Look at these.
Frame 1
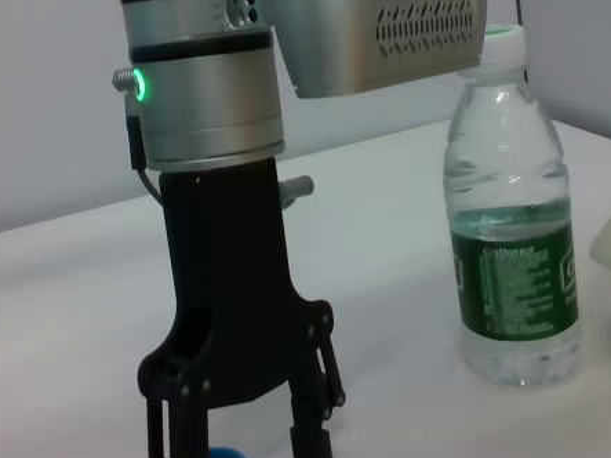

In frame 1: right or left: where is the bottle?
Right.
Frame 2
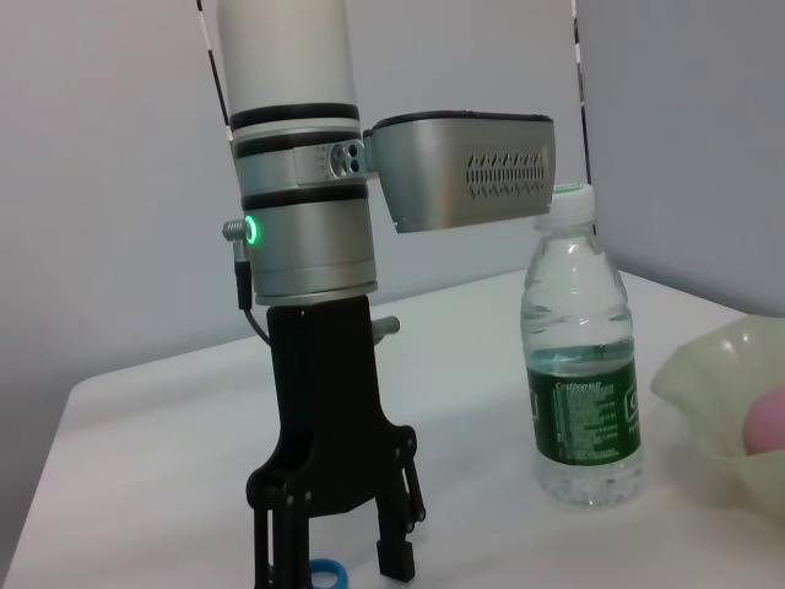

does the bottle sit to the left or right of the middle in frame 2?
Right.
